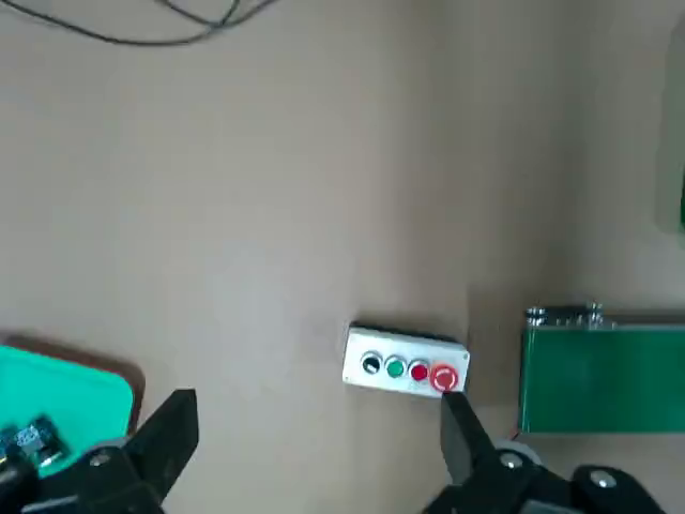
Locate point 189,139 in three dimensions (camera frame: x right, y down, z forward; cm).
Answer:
(-22.8, -18.2, 61.2)

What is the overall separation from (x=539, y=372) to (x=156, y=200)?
0.61 meters

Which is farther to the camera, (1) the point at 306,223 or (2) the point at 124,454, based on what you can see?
(1) the point at 306,223

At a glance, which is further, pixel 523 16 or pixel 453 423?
pixel 523 16

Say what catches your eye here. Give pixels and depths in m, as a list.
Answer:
- teal tray (64, 396): 0.645 m

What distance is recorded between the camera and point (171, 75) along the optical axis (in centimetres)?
60.2

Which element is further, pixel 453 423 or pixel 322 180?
pixel 322 180

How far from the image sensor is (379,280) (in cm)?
63.2

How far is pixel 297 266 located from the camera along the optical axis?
63.1 cm

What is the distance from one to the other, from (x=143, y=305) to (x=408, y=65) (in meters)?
0.54

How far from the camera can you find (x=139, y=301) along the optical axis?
0.64 metres

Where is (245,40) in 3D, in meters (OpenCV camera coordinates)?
(-0.143, -0.322, 0.597)

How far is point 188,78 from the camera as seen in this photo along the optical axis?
1.978ft

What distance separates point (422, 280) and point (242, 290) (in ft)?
0.90

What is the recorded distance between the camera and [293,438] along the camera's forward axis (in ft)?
2.17

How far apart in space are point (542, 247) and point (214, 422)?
0.58 metres

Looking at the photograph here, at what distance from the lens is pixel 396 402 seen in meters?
0.65

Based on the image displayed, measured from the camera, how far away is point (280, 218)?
0.62 metres
